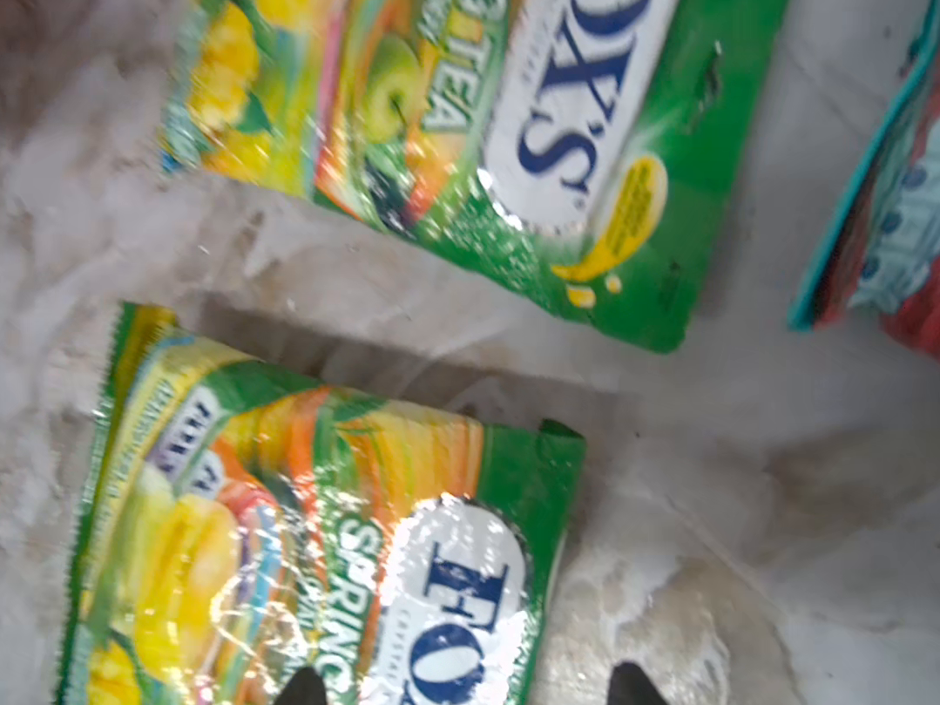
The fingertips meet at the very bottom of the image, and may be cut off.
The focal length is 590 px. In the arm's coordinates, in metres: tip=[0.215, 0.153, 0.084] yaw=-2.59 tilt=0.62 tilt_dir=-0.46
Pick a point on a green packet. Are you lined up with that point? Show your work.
Green packet: pixel (314, 525)
Where the gripper would land if lowered vertically: (540, 590)
Gap right in the image ≈ -0.056 m
Gap up in the image ≈ 0.014 m
Image right, in the arm's axes = (cos(yaw), sin(yaw)) = (cos(-2.59), sin(-2.59)) = (-0.852, -0.524)
Image up, in the arm's axes = (-sin(yaw), cos(yaw)) = (0.524, -0.852)
Move = gap right × image right + gap up × image up = -0.056 × (-0.852, -0.524) + 0.014 × (0.524, -0.852) = (0.055, 0.017) m
Goal = tip + move = (0.215, 0.153) + (0.055, 0.017) = (0.270, 0.170) m
Distance to move = √(0.055² + 0.017²) = 0.058 m
Lined up (within 0.02 m)? 0.058 ≥ 0.02, so no
